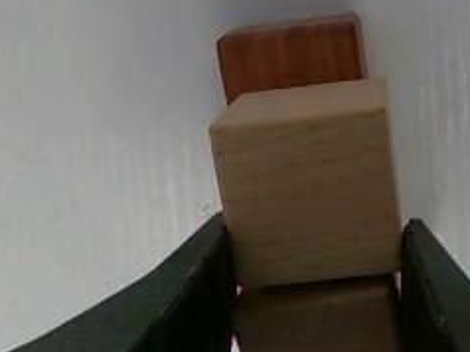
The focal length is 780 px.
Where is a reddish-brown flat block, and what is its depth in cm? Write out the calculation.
Pixel: (291, 54)
Edges: (219, 68), (363, 41)
Apparent size = sqrt((363 - 219)^2 + (68 - 41)^2) = 147 px
Actual size ≈ 3.0 cm
Depth = focal length * actual size / apparent size = 780 * 3.0 / 147 = 15.9 cm
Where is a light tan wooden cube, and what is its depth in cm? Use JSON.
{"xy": [305, 180], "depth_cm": 12.8}
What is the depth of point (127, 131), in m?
0.18
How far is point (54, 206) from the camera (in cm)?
18.9
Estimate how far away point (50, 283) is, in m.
0.20
